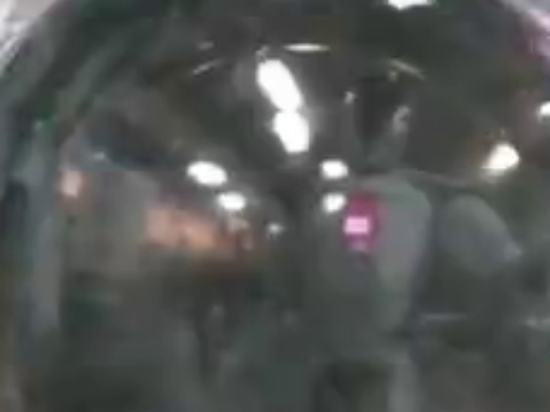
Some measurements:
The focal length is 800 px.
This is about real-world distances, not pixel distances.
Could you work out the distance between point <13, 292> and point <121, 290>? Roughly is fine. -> Just about 7 centimeters.
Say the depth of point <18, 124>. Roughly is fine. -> Looks like 48 centimeters.
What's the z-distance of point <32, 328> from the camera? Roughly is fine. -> I'd say 51 centimeters.
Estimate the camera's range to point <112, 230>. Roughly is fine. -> I'd say 52 centimeters.
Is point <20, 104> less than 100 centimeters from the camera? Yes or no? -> yes
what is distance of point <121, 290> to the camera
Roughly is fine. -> The depth is 52 centimeters.
